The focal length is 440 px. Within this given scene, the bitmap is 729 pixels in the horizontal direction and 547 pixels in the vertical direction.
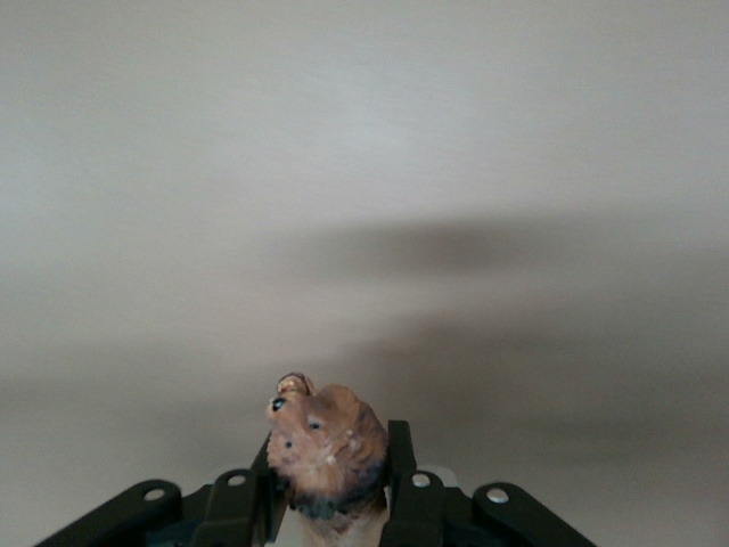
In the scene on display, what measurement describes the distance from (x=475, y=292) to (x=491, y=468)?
108 mm

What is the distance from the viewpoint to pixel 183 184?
0.244 metres

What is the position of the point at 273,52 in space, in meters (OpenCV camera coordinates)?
(-0.048, -0.116, 0.225)

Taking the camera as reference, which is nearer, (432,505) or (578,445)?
(432,505)

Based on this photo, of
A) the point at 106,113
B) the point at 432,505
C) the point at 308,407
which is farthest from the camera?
the point at 106,113

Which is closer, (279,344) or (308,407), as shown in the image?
(308,407)

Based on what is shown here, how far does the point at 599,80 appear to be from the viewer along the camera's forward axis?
0.212 metres

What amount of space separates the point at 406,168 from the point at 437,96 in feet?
0.126

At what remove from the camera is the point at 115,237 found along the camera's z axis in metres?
0.254

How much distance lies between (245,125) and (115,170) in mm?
80

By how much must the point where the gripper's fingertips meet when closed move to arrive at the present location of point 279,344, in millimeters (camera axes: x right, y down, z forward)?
(-41, -24, 93)

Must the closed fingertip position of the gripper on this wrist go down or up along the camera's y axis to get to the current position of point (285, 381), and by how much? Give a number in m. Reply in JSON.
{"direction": "up", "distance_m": 0.029}

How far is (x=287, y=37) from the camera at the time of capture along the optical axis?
223mm

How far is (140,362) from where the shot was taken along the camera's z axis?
0.884ft

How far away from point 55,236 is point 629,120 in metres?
0.320

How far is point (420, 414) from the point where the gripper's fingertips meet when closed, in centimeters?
10.3

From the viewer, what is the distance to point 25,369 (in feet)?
0.914

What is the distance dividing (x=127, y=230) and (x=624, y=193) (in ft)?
0.889

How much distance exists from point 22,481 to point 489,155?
1.194 feet

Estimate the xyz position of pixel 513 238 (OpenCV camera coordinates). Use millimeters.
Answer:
(76, -21, 232)

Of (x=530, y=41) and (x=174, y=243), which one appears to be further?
(x=174, y=243)

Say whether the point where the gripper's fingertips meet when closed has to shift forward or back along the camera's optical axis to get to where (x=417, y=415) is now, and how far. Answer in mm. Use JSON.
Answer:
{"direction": "forward", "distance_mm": 94}

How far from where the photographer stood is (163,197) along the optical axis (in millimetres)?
246

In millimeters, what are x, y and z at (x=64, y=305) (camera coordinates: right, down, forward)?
(-185, 17, 267)

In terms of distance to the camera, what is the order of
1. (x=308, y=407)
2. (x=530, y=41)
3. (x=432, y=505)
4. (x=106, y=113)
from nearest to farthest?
(x=432, y=505) < (x=308, y=407) < (x=530, y=41) < (x=106, y=113)

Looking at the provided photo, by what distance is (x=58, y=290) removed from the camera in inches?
10.43

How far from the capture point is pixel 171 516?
0.107 meters
